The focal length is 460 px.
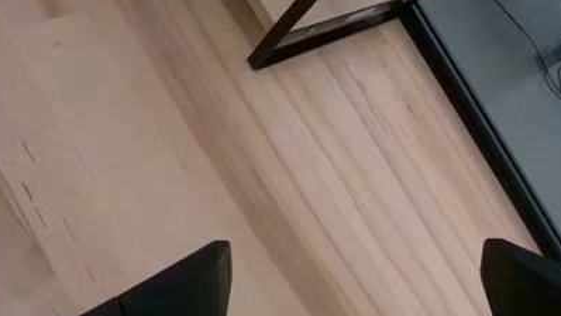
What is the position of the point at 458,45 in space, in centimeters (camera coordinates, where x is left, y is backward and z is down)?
(-84.2, -210.9, -52.8)

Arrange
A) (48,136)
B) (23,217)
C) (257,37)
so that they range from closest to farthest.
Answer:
(23,217) → (48,136) → (257,37)

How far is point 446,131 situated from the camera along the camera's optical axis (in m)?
0.447

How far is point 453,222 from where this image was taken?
0.406 meters

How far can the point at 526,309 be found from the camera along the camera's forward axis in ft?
0.270

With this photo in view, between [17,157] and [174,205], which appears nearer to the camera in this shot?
[17,157]

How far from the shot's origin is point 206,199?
298 mm

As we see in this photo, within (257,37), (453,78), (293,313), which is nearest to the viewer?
(293,313)

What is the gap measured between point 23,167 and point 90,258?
0.060m

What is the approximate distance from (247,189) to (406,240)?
0.479 ft

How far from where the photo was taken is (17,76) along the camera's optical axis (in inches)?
10.62

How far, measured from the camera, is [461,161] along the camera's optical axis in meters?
0.443

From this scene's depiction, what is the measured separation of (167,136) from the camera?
30.1 centimetres

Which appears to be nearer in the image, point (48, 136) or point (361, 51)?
point (48, 136)

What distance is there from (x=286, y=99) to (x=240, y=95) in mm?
39

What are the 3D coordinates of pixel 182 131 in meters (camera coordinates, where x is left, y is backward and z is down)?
(0.063, -0.307, -0.017)

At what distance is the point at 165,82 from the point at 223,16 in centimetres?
8.0

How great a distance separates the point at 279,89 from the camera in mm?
361

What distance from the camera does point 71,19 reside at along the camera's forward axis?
0.978 feet

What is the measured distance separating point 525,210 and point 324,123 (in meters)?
0.249

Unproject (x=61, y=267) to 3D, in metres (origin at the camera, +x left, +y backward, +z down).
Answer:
(0.113, -0.244, 0.057)

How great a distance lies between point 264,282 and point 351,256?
0.076 m

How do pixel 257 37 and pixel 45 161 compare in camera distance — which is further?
pixel 257 37
